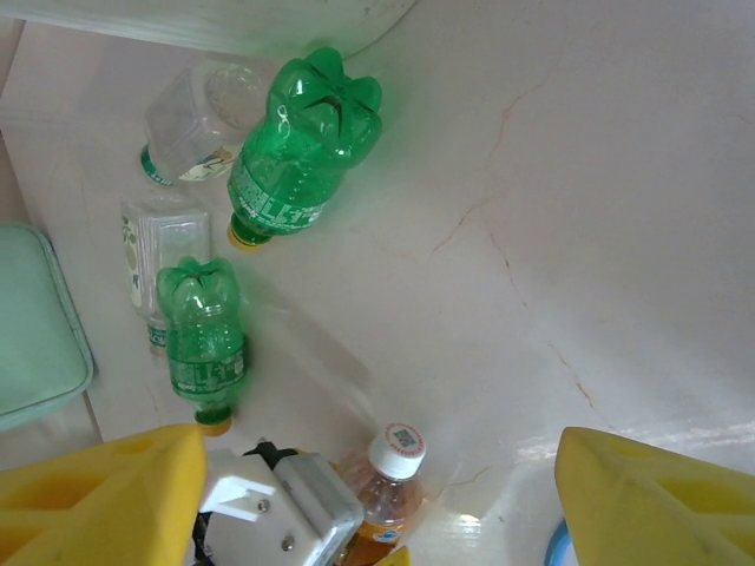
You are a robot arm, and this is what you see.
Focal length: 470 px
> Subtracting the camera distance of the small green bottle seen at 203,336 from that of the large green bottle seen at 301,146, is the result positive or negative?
negative
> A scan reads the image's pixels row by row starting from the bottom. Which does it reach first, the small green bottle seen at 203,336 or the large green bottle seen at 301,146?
the small green bottle
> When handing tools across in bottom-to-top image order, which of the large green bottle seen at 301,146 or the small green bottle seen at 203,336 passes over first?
the small green bottle
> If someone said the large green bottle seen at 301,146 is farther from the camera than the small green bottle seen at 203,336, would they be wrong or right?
wrong
